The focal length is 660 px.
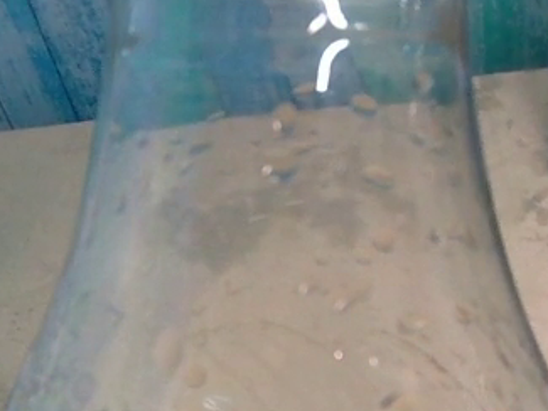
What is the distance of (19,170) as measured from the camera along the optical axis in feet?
1.904

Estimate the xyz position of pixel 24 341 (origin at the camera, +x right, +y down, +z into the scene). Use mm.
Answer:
(-150, 81, 389)

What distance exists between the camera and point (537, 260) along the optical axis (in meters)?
0.371

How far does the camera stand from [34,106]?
717 millimetres

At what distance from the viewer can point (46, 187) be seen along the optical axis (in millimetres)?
547

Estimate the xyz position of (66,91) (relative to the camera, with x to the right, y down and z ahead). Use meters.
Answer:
(-0.219, -0.119, 0.701)

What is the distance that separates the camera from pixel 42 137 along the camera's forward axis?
63.4 cm

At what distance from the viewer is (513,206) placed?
415mm

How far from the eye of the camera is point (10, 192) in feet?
1.805

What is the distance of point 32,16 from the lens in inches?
25.88

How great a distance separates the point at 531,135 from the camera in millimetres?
482
